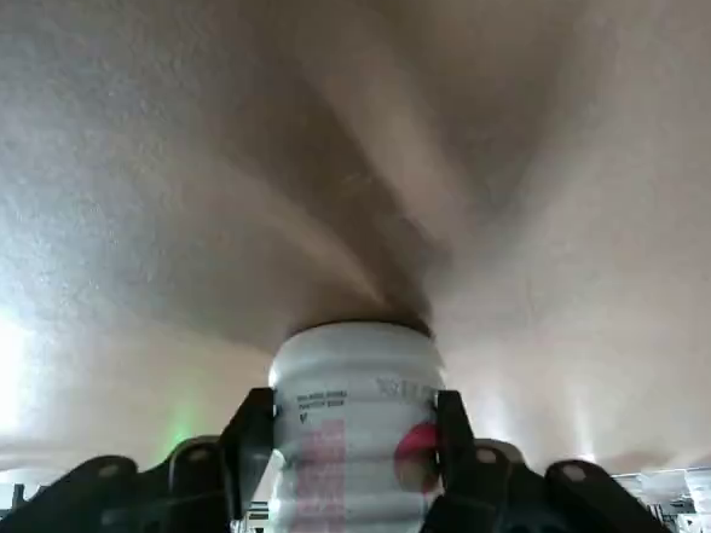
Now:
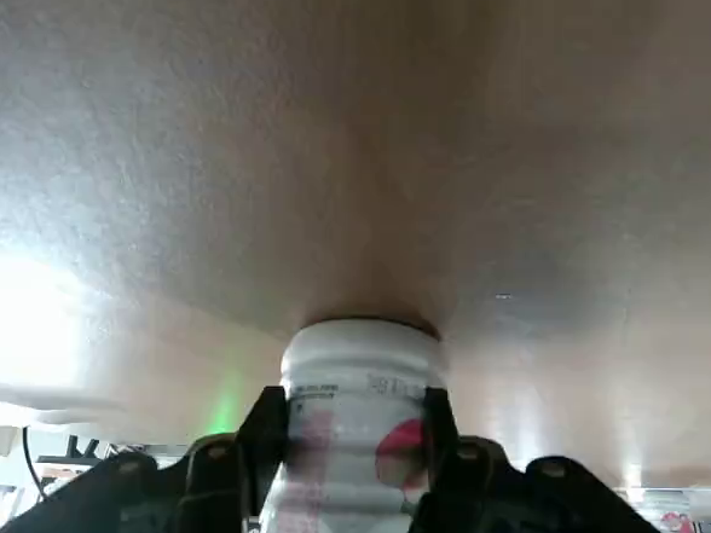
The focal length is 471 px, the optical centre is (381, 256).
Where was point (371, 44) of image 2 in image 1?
[229, 81]
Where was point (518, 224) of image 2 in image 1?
[408, 236]
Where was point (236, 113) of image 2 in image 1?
[115, 147]
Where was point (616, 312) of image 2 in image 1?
[522, 311]
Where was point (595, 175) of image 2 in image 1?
[465, 188]
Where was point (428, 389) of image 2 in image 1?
on the gripper
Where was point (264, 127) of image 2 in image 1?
[146, 159]
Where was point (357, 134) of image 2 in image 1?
[237, 162]
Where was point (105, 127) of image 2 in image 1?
out of view
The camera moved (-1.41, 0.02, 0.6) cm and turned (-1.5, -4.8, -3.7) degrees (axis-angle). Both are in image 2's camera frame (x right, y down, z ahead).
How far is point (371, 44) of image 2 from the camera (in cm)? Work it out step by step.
In image 1: (229, 81)
Lens distortion: small
Corrected for the turn = (229, 81) rotated by (1.5, 4.8, 3.7) degrees = (282, 63)
Parallax in x = 282 − 371 = -89 px
Pixels from centre = 282 − 381 = -99 px
Depth = (focal length × move right − pixels from centre × move ahead) / parallax = (471 × (-1.41) − (-99) × 0.6) / (-89) = (-664.11 − (-59.4)) / (-89) = -604.71 / (-89) = 6.8 cm
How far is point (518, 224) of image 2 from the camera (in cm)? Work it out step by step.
In image 1: (408, 236)
Lens distortion: small
Corrected for the turn = (408, 236) rotated by (1.5, 4.8, 3.7) degrees = (450, 226)
Parallax in x = 450 − 518 = -68 px
Pixels from centre = 450 − 381 = 69 px
Depth = (focal length × move right − pixels from centre × move ahead) / parallax = (471 × (-1.41) − 69 × 0.6) / (-68) = (-664.11 − 41.4) / (-68) = -705.51 / (-68) = 10.4 cm
